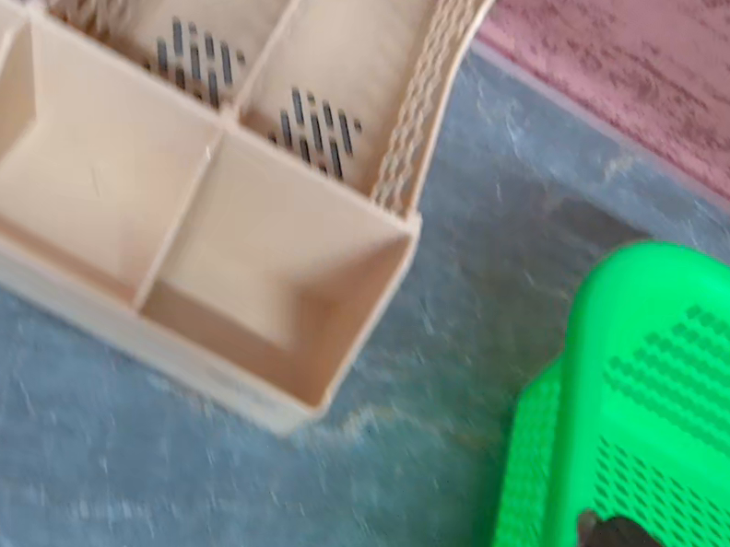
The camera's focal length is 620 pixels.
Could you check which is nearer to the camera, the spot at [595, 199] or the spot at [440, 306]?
The spot at [440, 306]
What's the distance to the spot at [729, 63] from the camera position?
44.8 centimeters
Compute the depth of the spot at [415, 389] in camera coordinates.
32.7 centimeters
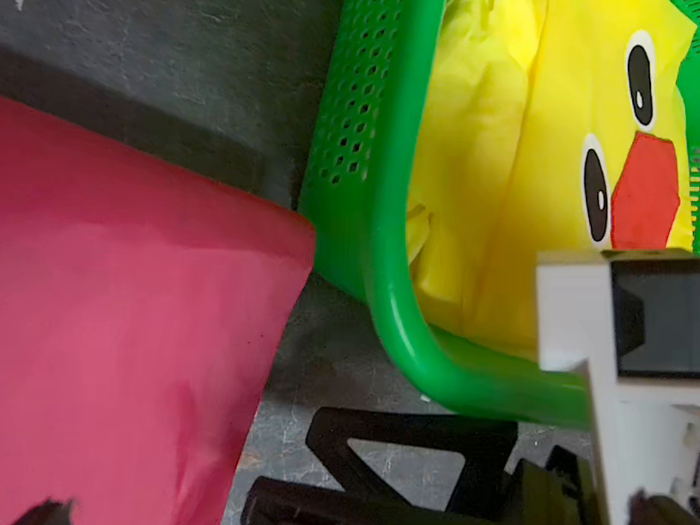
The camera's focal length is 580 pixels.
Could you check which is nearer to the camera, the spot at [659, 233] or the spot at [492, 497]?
The spot at [492, 497]
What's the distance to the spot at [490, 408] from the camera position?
21.7 centimeters
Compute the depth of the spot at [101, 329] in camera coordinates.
17.2 centimeters
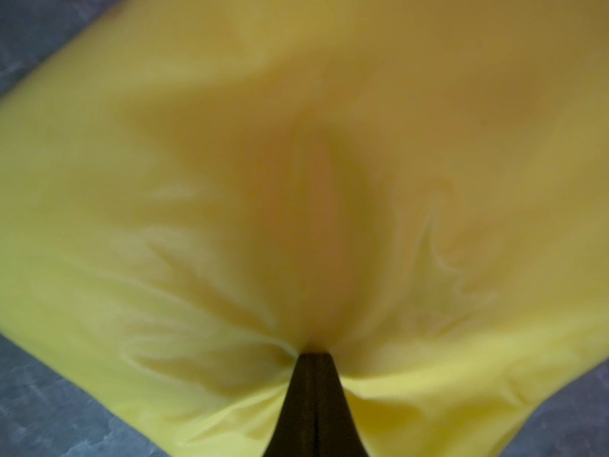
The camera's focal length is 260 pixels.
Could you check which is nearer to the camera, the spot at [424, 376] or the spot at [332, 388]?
The spot at [332, 388]
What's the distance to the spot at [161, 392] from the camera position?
9.8 centimeters
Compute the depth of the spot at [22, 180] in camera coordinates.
7.8 centimeters
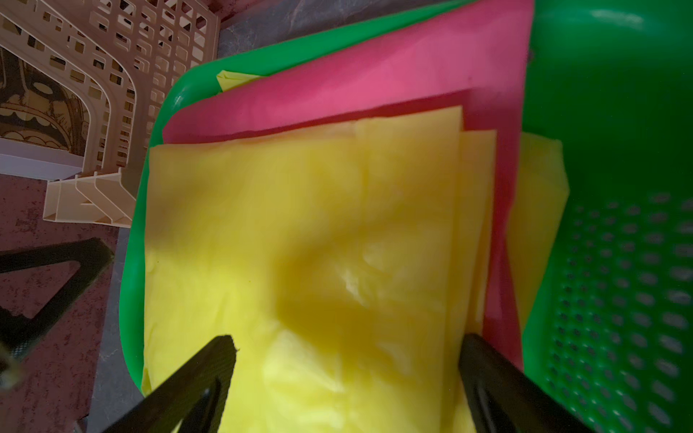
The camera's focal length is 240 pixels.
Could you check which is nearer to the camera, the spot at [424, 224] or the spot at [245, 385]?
The spot at [424, 224]
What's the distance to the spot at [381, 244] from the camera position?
10.1 centimeters
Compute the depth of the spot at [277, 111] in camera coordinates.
13.5 centimeters
